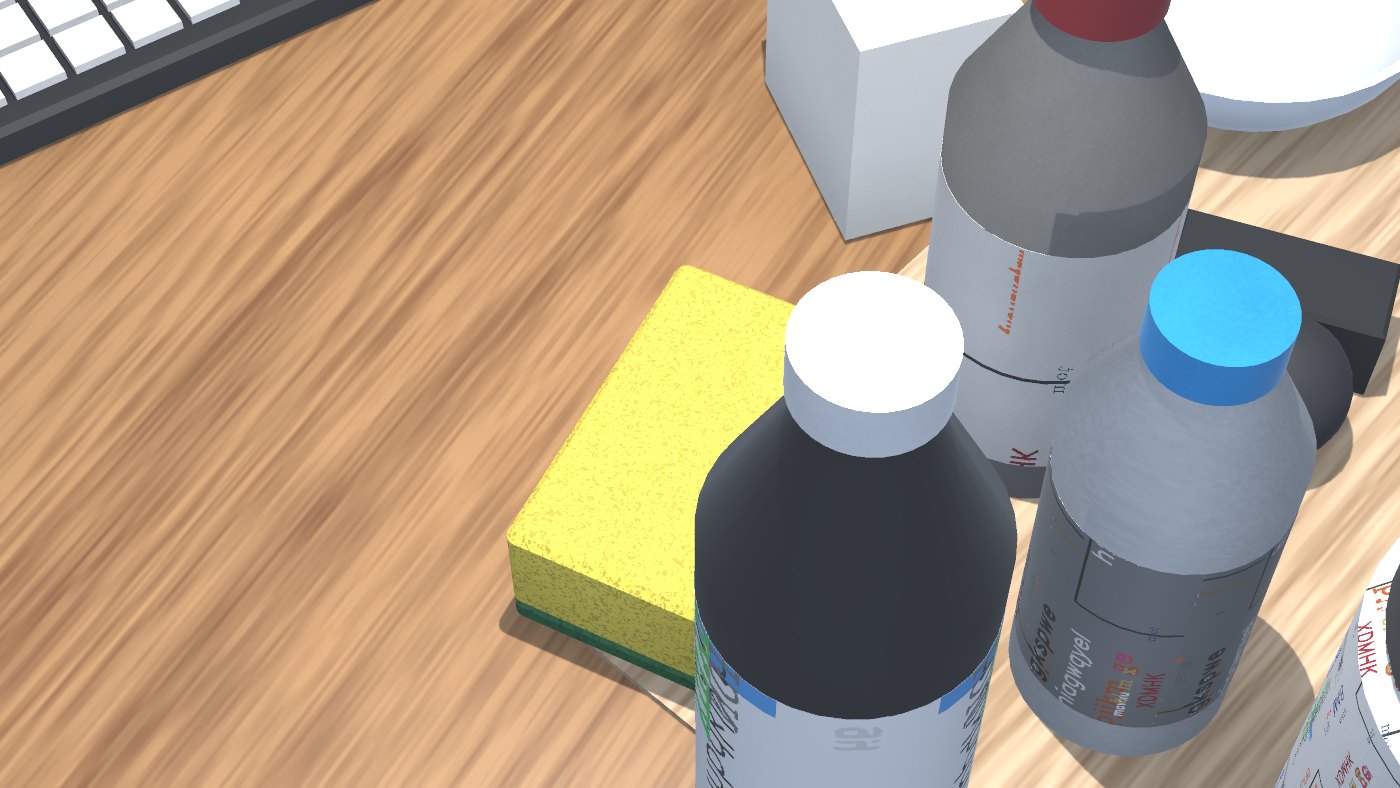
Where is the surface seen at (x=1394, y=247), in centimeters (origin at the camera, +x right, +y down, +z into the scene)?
(19.9, -4.2, 63.1)

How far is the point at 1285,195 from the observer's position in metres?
0.64

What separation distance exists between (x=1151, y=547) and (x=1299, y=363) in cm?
11.8

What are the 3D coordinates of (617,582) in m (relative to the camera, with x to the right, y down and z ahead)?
(-0.020, 0.045, 0.523)

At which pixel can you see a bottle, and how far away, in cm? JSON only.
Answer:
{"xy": [1164, 510], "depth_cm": 45.5}

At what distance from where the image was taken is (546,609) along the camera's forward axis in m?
0.55

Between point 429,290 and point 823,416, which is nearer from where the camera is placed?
point 823,416

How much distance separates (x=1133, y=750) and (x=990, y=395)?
0.09 meters

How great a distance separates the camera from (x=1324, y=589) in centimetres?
56.3

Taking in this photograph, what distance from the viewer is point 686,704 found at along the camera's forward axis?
0.54 m

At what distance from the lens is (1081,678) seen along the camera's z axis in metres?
0.51

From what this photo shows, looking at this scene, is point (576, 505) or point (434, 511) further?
point (434, 511)

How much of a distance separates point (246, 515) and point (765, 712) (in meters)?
0.21

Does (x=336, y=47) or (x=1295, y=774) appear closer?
(x=1295, y=774)

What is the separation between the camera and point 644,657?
1.789 ft

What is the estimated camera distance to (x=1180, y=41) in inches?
26.54

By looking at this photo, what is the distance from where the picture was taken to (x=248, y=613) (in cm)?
56.2

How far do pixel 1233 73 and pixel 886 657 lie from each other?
1.084 feet
